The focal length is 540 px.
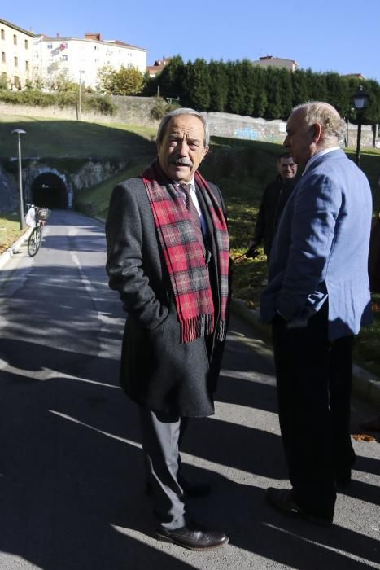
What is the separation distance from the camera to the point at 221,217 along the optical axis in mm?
2898

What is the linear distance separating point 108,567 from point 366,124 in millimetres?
75069

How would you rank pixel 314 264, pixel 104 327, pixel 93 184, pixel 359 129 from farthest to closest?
pixel 93 184 → pixel 359 129 → pixel 104 327 → pixel 314 264

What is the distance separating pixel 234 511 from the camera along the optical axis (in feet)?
9.94

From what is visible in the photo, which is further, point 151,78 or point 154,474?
point 151,78

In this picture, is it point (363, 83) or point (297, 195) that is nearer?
point (297, 195)

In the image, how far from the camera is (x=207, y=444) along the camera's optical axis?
383cm

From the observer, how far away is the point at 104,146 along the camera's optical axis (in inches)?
2029

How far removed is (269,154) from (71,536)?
3447cm

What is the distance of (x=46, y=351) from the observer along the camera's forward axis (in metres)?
6.06

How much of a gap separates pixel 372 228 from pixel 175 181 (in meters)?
1.70

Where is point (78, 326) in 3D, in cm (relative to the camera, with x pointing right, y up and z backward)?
(-148, -55, -723)

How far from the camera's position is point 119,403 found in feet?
14.9

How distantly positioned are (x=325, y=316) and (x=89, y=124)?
59.3m

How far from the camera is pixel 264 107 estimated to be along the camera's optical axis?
218 ft

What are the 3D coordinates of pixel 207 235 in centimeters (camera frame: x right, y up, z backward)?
(9, 25, -281)

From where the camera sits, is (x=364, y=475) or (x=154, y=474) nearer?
(x=154, y=474)

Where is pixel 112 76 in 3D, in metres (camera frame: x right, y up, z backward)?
(-10.79, 29.15, -76.00)

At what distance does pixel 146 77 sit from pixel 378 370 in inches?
2912

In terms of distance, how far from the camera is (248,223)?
16500 millimetres

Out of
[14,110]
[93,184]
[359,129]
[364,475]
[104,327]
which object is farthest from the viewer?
[14,110]

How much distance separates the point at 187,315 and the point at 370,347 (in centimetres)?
356

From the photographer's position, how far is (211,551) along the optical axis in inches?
106
